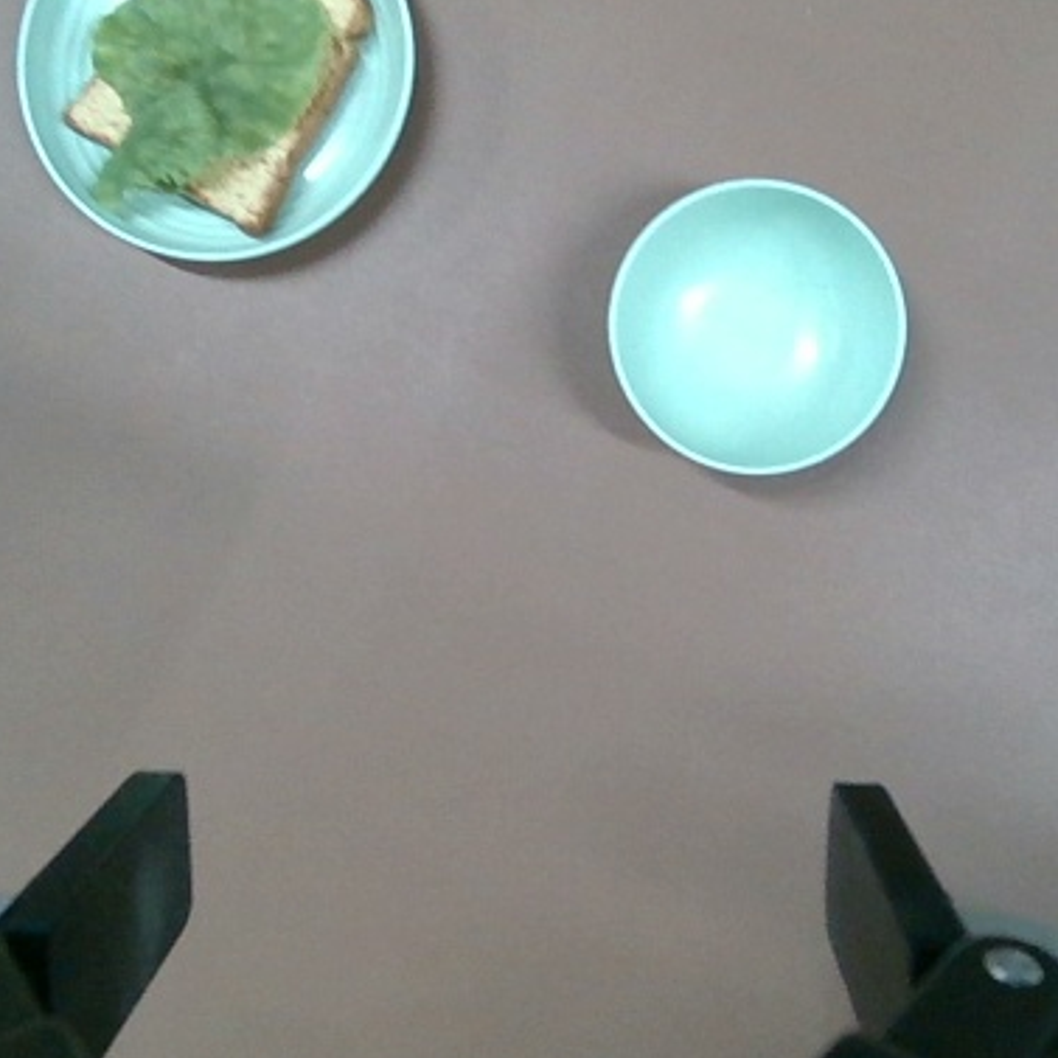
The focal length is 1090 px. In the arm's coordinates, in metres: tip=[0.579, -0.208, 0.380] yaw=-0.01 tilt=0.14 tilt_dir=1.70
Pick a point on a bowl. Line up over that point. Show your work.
Bowl: pixel (759, 307)
Spot straight below the gripper: (576, 592)
Offset right in the image ≈ 0.094 m
Offset up in the image ≈ 0.141 m
Image right, in the arm's axes = (cos(yaw), sin(yaw)) = (cos(-0.01), sin(-0.01)) = (1.000, -0.010)
Image up, in the arm's axes = (-sin(yaw), cos(yaw)) = (0.010, 1.000)
Move = offset right * image right + offset up * image up = 0.094 * (1.000, -0.010) + 0.141 * (0.010, 1.000) = (0.095, 0.140) m
Target = tip + move = (0.579, -0.208) + (0.095, 0.140) = (0.674, -0.068) m
Length of the move = sqrt(0.095^2 + 0.140^2) = 0.169 m
Already lined up (within 0.02 m)? 0.169 >= 0.02, so no
